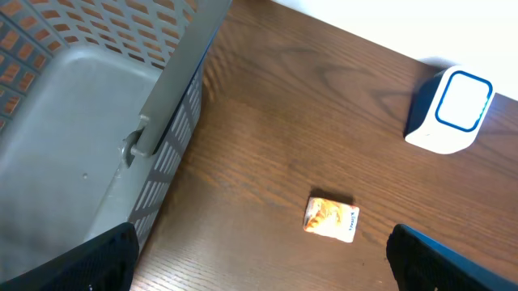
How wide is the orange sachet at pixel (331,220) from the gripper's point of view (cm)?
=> 5.4 centimetres
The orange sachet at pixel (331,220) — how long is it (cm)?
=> 7.7 centimetres
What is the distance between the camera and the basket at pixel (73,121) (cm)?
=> 38.7 centimetres
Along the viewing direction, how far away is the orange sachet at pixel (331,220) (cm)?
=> 38.8 centimetres
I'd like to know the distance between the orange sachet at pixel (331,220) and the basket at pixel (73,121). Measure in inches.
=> 16.2 inches
